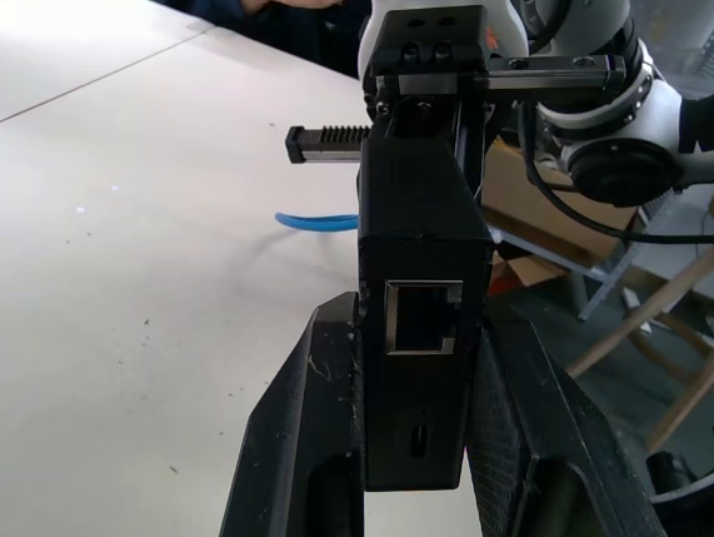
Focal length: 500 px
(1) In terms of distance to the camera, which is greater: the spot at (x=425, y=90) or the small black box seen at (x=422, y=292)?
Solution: the spot at (x=425, y=90)
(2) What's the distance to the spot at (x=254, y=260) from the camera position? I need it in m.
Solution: 0.328 m
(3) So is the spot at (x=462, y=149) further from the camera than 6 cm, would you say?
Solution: yes
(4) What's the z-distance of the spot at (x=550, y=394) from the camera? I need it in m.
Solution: 0.066 m
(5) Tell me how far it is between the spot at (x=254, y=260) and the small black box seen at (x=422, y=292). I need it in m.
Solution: 0.263 m
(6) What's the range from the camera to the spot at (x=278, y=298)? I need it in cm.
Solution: 30.7 cm
